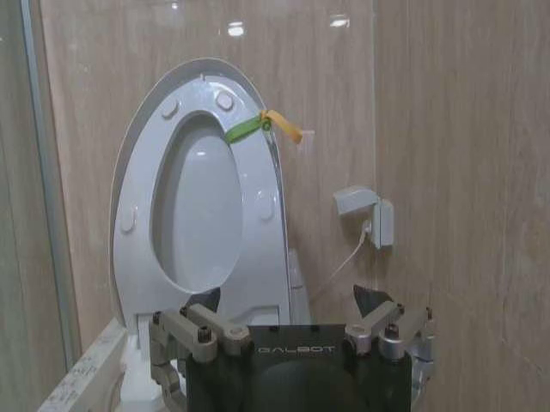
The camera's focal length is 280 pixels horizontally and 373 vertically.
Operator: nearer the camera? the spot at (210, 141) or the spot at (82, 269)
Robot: The spot at (210, 141)
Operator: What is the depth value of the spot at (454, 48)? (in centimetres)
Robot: 47.6 centimetres
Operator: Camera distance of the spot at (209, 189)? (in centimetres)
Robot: 64.9 centimetres
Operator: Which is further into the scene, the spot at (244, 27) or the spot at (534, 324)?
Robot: The spot at (244, 27)
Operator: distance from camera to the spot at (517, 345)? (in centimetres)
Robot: 36.2 centimetres
